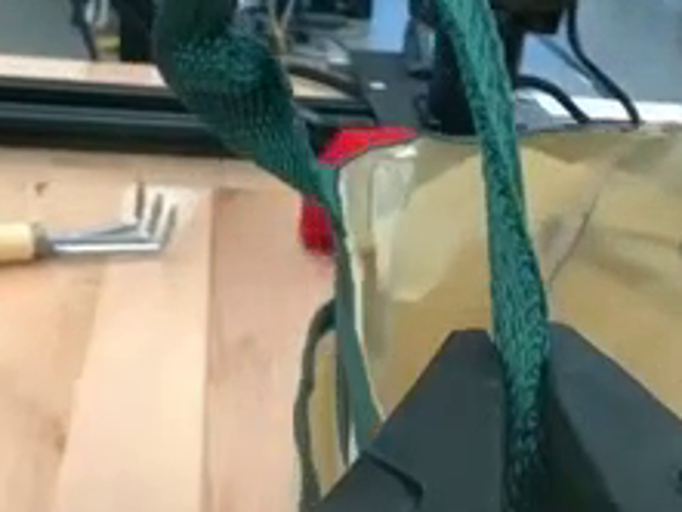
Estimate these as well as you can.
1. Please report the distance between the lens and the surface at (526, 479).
3.5 in
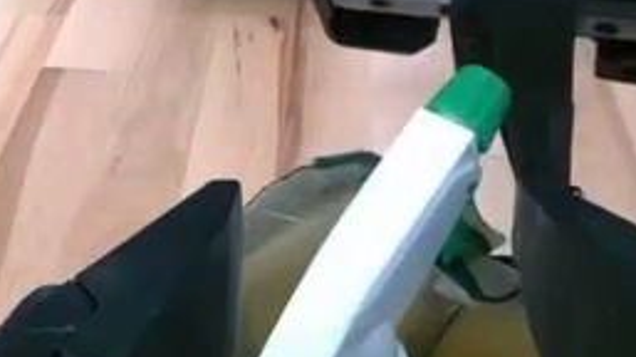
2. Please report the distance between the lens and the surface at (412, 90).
17.7 in
